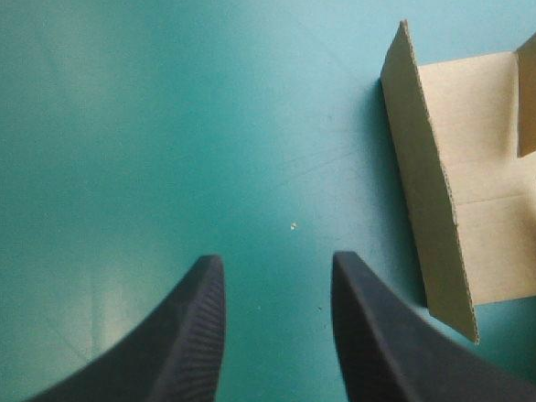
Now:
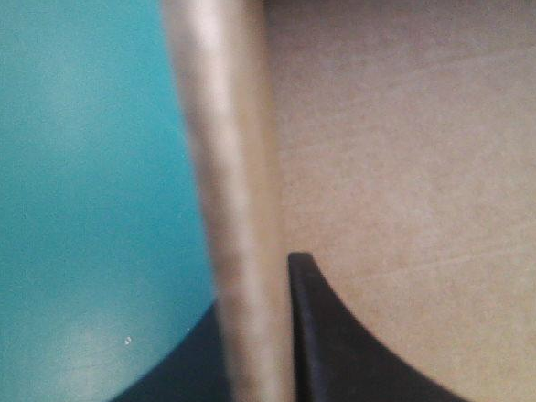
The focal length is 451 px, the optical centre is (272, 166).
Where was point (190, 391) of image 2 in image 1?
on the gripper
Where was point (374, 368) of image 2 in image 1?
on the gripper
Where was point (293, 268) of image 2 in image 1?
on the gripper
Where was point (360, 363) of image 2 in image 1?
on the gripper
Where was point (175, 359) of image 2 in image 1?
on the gripper
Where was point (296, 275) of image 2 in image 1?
on the gripper
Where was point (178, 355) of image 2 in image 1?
on the gripper
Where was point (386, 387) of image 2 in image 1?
on the gripper
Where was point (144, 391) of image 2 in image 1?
on the gripper
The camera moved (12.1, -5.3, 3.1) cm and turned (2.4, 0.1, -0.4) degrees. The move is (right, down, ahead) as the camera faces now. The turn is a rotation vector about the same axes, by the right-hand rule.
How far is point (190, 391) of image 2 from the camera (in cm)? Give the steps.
Match in image 1: it moves with the camera, so can't triangulate
Depth ~ 6.2 cm
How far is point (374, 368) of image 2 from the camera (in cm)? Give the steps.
Match in image 1: it moves with the camera, so can't triangulate
Depth ~ 6.8 cm
